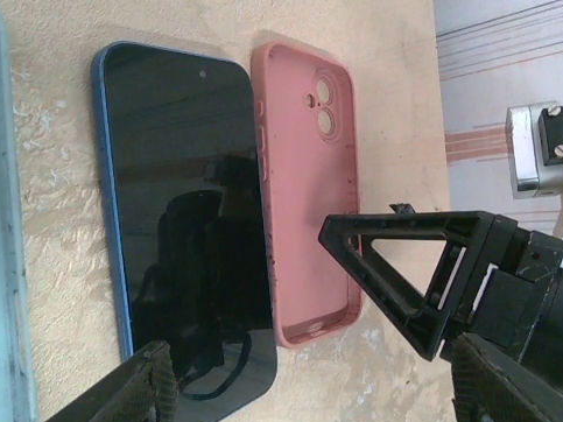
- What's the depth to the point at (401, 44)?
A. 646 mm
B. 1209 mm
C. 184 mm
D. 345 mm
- D
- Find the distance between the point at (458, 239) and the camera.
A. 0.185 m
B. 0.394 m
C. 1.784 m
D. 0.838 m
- A
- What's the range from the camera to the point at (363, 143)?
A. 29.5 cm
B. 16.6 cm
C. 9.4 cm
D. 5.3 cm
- A
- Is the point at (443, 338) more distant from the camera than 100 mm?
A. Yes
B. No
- A
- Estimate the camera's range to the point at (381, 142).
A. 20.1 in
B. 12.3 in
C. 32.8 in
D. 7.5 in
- B
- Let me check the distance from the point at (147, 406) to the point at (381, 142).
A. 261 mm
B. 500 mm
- A
